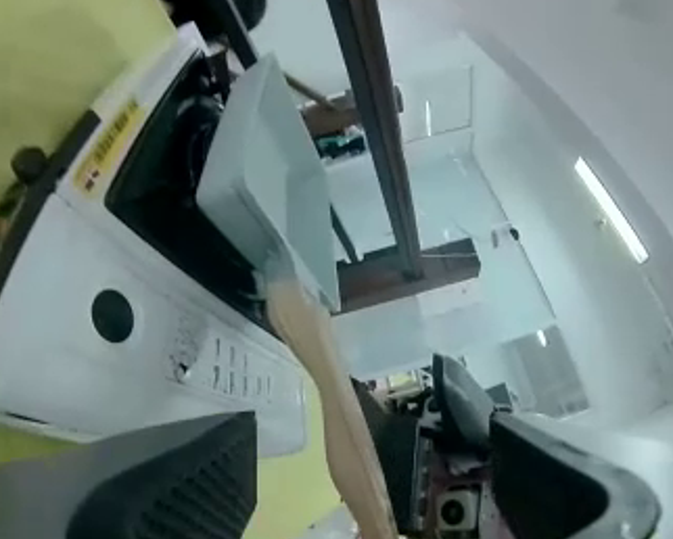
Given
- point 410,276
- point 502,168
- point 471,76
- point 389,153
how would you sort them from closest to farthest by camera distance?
point 389,153, point 410,276, point 471,76, point 502,168

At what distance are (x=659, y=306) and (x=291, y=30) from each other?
12.095ft

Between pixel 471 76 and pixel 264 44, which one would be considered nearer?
pixel 264 44

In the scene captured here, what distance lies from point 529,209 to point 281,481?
4.053m

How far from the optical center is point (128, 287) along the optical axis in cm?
14.3

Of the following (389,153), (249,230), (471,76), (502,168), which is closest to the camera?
(249,230)

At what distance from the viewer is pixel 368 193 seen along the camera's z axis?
4.172 meters

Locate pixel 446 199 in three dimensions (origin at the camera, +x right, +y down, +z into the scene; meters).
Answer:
(1.439, -0.931, 3.918)

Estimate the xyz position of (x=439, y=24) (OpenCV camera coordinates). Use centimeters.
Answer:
(105.9, -269.5, 275.9)

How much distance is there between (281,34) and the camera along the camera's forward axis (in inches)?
66.74

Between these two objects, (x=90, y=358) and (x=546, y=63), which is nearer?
(x=90, y=358)

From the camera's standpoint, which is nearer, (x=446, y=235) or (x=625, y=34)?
(x=625, y=34)

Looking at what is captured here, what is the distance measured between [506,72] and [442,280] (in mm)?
1974

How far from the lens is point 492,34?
2.024 meters

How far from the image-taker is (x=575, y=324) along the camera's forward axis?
107.77 inches

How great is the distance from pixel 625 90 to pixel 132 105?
2.577 metres

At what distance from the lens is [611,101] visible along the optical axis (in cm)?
138.1

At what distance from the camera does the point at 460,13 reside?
2413mm

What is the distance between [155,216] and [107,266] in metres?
0.053

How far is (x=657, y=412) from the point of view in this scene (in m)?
1.949

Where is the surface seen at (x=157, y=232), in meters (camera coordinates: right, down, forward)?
(-0.105, -0.021, 0.175)

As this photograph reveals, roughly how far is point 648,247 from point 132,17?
2029 mm

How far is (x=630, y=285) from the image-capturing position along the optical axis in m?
2.395
